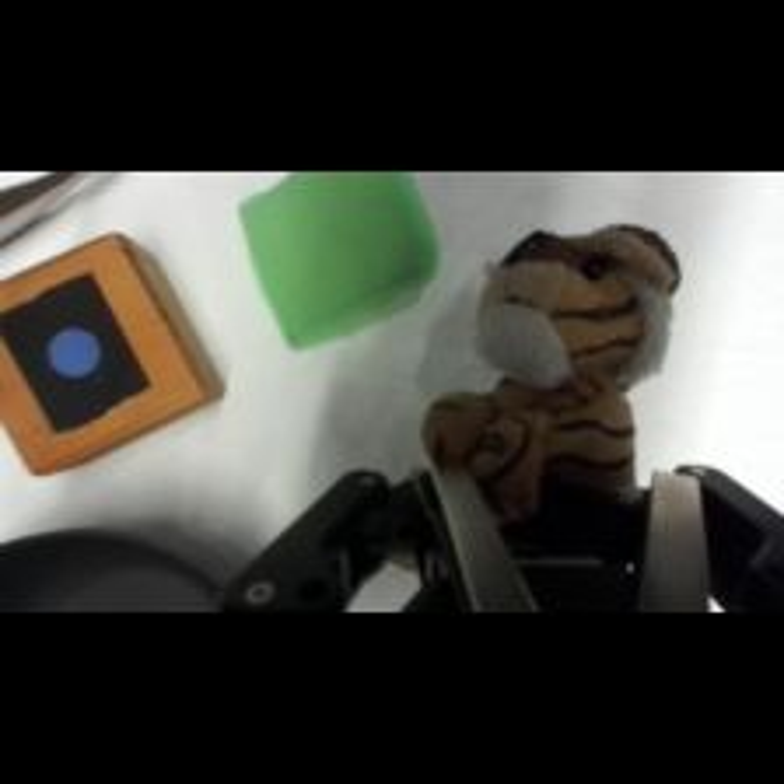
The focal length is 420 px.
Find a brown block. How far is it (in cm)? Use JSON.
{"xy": [176, 376], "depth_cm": 19.8}
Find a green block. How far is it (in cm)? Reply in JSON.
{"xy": [334, 253], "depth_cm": 20.2}
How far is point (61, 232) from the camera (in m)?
0.222
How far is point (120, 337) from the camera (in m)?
0.194
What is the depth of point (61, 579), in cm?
21.1
